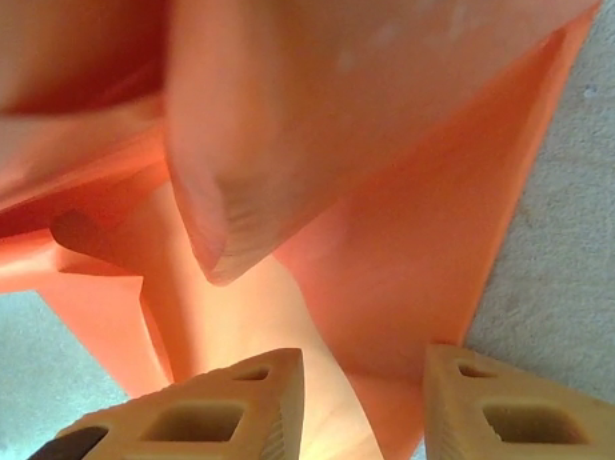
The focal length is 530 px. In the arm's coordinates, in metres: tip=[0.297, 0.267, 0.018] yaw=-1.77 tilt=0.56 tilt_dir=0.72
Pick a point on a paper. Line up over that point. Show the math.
Paper: pixel (380, 304)
Going straight down, the gripper lands at: (373, 365)
Offset right in the picture ≈ 0.003 m
Offset up in the picture ≈ 0.013 m
Picture right, in the arm's axes = (cos(yaw), sin(yaw)) = (cos(-1.77), sin(-1.77)) = (-0.198, -0.980)
Picture up, in the arm's axes = (-sin(yaw), cos(yaw)) = (0.980, -0.198)
Move = offset right · picture right + offset up · picture up = 0.003 · (-0.198, -0.980) + 0.013 · (0.980, -0.198) = (0.012, -0.006) m
Target = tip + move = (0.297, 0.267) + (0.012, -0.006) = (0.309, 0.261) m
Length of the move = √(0.012² + (-0.006)²) = 0.013 m
Lined up before the move (within 0.02 m)? 0.013 < 0.02, so yes
